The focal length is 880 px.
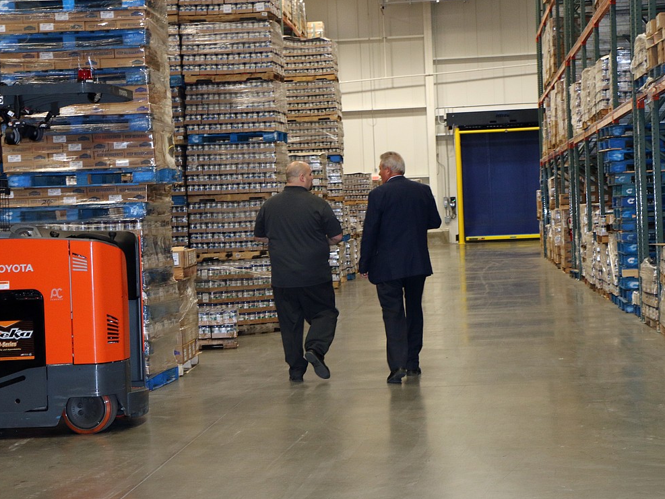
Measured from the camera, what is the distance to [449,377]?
7084 mm

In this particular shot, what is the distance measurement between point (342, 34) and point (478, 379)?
2298 cm

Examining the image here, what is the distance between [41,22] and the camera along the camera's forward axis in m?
7.04

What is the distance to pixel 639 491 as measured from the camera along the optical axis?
158 inches

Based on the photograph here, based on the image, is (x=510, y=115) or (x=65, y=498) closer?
(x=65, y=498)

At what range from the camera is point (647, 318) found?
9.32m

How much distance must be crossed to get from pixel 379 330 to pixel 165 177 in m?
3.79

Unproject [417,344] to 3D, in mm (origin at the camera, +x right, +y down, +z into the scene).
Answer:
(687, 767, 7152)

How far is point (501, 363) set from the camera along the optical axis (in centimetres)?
766

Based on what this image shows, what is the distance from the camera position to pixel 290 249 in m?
6.99

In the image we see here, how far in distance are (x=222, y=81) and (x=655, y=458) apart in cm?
774

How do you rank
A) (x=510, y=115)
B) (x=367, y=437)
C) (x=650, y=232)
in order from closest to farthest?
(x=367, y=437) < (x=650, y=232) < (x=510, y=115)

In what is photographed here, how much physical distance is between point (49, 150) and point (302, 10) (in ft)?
34.0

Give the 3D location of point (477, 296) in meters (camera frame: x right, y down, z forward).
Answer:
(2.17, 0.70, 13.20)

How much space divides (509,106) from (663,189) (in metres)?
17.0

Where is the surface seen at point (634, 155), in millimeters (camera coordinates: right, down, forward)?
(3466, -1079, 10103)

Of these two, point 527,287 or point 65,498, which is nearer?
point 65,498

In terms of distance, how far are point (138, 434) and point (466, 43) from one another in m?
24.6

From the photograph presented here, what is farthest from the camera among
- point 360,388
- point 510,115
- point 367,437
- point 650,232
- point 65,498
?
point 510,115

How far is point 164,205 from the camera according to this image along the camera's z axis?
7614 mm

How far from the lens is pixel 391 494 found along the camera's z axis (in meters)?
4.15

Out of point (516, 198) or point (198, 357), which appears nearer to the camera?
point (198, 357)

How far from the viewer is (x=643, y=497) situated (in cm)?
394
